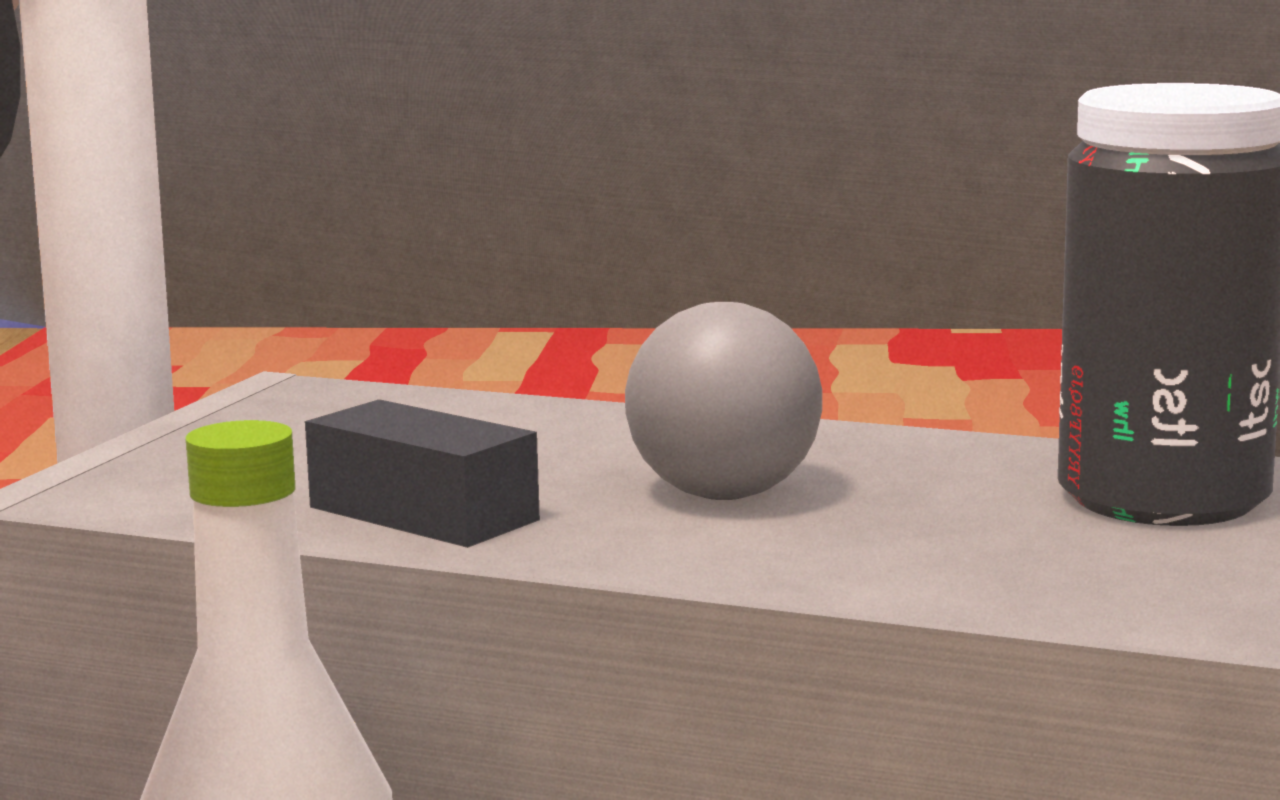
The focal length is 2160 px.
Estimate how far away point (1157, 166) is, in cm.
66.5
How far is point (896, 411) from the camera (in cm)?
177.6
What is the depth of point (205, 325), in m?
5.17
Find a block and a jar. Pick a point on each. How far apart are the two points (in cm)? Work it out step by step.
Block: at (423, 471), depth ≈ 69.3 cm
Jar: at (1171, 303), depth ≈ 67.2 cm
Gap across the image ≈ 24.1 cm
Depth gap = 69.3 − 67.2 = 2.1 cm
Total distance = √(gap across the image² + depth gap²) = √(24.1² + 2.1²) = 24.2 cm
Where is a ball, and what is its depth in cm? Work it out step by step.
Position in the image: (723, 400)
Edge pixels: (723, 302), (723, 499)
Size in pixels = 499 − 302 = 197 px
Actual size ≈ 6.5 cm
Distance from the camera = focal length × actual size / size in pixels = 2160 × 6.5 / 197 = 71.3 cm
